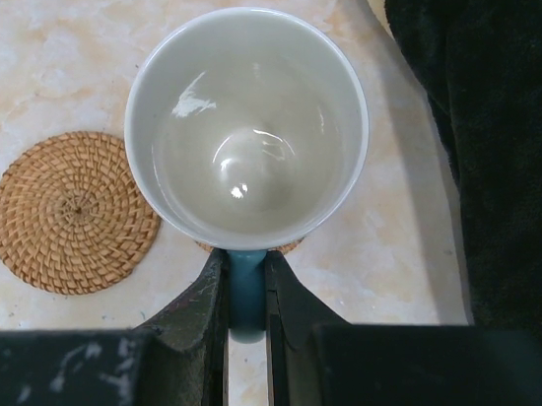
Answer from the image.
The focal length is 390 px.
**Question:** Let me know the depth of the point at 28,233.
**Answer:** 23.8 centimetres

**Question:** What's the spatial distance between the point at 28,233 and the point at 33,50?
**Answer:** 13.3 centimetres

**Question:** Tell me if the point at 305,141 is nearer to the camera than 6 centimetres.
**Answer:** No

